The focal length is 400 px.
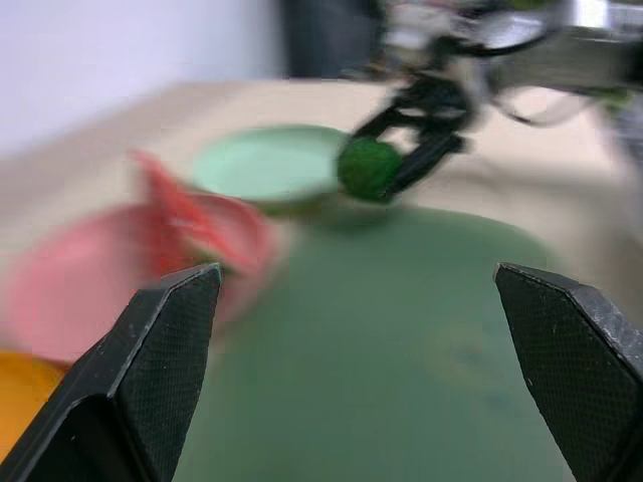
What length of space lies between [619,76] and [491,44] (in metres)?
0.118

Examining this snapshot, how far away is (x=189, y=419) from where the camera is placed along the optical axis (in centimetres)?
7.9

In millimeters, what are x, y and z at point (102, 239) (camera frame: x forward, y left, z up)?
(356, 198, 3)

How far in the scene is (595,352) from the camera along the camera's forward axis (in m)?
0.064

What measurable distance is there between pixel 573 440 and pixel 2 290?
39.3 cm

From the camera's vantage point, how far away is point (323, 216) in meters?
0.370

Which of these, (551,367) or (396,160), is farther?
(396,160)

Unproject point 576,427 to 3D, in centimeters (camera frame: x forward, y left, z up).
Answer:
(6.9, -4.5, -3.3)

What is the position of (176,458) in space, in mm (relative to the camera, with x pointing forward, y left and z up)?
(71, 27, -39)

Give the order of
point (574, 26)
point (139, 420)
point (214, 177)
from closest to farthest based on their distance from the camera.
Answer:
1. point (139, 420)
2. point (574, 26)
3. point (214, 177)

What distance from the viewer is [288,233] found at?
350 millimetres

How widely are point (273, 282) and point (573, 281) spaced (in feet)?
0.776

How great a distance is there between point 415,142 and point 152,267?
243 millimetres

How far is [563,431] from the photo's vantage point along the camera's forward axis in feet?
0.239

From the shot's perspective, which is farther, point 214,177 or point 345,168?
point 214,177

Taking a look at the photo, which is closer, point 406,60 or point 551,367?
point 551,367

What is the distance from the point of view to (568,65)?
32.1 cm

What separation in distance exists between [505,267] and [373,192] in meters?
0.247

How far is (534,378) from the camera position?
3.25 inches

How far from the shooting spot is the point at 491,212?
0.357 m

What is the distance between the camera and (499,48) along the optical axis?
304 millimetres

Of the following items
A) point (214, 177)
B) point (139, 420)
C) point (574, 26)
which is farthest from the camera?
point (214, 177)

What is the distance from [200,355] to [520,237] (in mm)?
306
